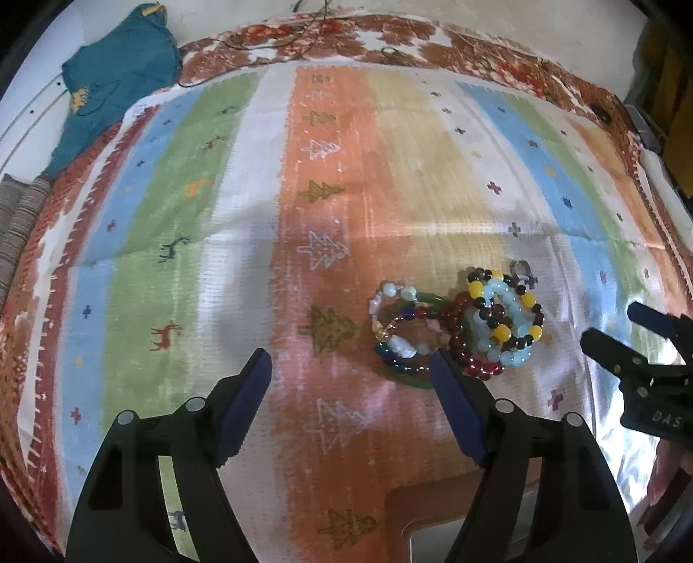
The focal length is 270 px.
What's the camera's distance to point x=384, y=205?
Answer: I'd estimate 24.0 centimeters.
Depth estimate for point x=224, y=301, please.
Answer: Roughly 19.4 centimeters.
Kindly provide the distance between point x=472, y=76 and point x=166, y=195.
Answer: They're about 65.7 centimeters apart.
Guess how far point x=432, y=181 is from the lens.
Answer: Maybe 25.5 centimeters.
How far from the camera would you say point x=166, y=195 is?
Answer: Approximately 23.8 centimeters.
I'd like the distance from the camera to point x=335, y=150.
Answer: About 26.9 centimeters.
